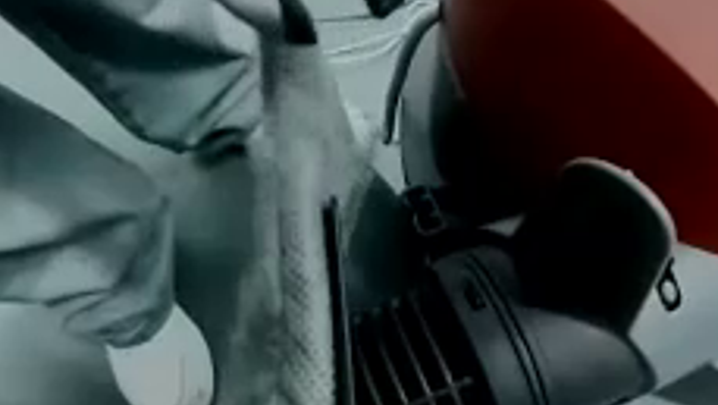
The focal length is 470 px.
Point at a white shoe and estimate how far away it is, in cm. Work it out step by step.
Location: (167, 368)
Opposite edges: (128, 401), (209, 352)
Span in pixels = √((209 − 128)² + (401 − 352)²) = 95 px
Real span ≈ 11.3 cm
Distance = focal length × real span ÷ span in pixels = 470 × 11.3 ÷ 95 = 55.9 cm
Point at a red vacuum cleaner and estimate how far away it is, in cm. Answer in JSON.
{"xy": [713, 54], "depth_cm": 8.3}
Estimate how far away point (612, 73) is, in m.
0.099
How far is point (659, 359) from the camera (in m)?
0.107
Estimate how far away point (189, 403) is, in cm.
52.2
